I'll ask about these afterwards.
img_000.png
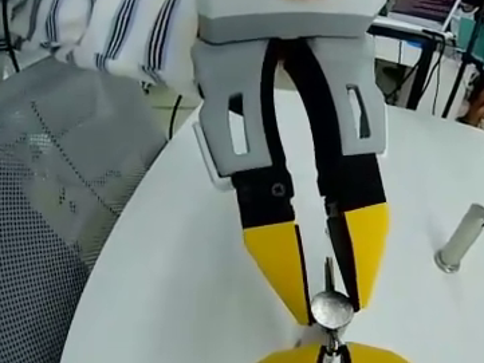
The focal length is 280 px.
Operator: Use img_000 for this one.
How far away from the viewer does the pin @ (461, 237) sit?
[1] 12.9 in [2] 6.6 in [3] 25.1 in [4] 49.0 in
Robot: [2]
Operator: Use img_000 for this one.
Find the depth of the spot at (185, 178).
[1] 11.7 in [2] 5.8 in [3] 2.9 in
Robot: [1]
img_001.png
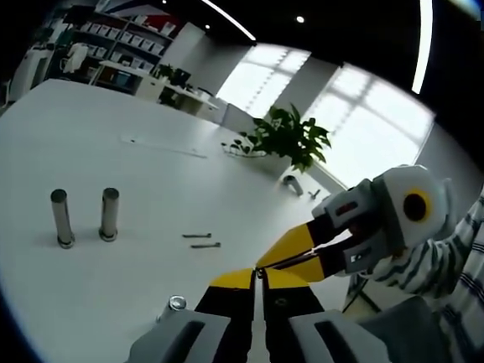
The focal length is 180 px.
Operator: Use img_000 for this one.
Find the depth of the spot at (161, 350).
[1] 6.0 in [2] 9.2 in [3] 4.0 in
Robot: [1]
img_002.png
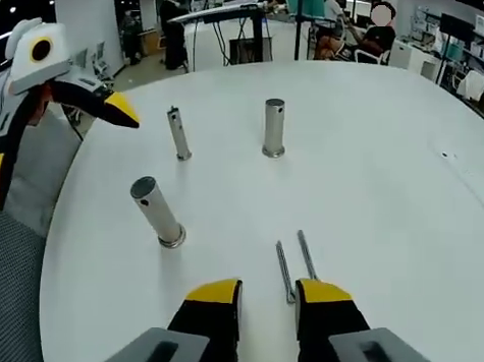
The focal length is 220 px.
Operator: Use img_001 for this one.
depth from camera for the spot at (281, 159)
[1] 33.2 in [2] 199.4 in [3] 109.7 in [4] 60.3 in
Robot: [1]
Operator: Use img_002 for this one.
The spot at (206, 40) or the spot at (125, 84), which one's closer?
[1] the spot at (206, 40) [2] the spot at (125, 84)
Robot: [1]
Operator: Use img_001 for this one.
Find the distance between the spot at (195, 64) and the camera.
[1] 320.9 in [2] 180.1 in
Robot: [2]
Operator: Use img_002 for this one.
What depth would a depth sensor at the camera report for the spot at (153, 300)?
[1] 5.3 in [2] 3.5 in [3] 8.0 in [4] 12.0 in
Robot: [1]
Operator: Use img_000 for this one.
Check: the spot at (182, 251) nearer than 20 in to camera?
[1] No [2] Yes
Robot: [2]
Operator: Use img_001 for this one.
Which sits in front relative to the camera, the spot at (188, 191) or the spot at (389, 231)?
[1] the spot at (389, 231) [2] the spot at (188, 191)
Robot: [1]
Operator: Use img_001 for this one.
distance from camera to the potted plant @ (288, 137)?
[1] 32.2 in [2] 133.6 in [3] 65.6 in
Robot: [1]
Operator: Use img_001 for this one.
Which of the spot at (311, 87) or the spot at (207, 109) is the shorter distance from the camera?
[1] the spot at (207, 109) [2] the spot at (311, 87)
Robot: [2]
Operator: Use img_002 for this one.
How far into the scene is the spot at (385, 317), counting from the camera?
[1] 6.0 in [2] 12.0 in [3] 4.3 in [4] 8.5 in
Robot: [3]
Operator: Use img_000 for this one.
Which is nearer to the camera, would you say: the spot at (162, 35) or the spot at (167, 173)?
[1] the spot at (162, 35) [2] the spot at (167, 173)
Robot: [1]
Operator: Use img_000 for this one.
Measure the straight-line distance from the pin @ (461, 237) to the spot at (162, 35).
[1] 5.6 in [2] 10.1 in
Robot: [2]
